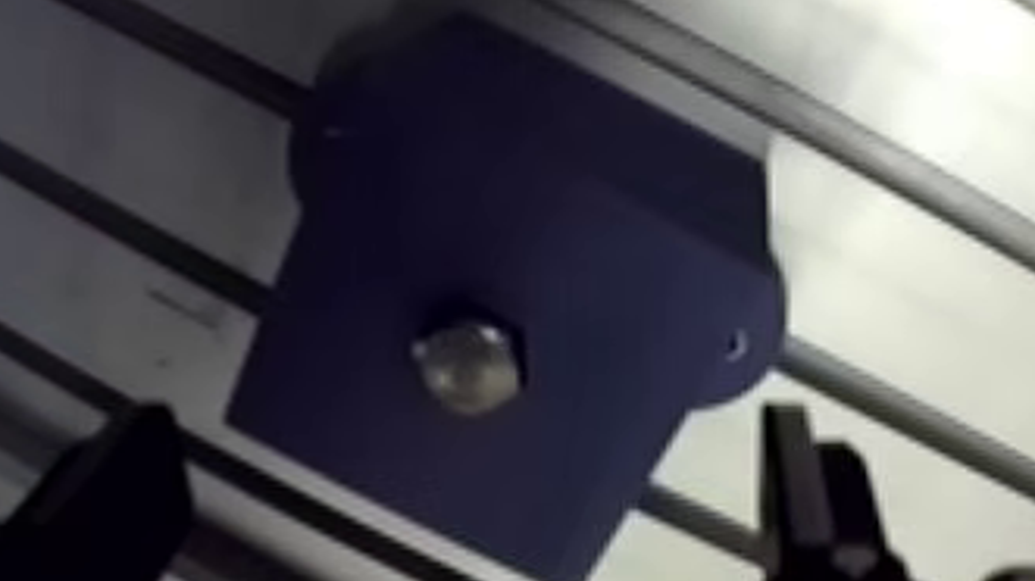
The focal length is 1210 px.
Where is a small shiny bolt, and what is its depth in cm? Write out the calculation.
Location: (467, 360)
Edges: (453, 327), (488, 410)
Size in the image = √((488 - 453)² + (410 - 327)²) = 90 px
True size ≈ 1.6 cm
Depth = focal length × true size / size in the image = 1210 × 1.6 / 90 = 21.5 cm
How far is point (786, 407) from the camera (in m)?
0.162
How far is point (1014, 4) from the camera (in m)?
0.243
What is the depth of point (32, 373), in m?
0.294
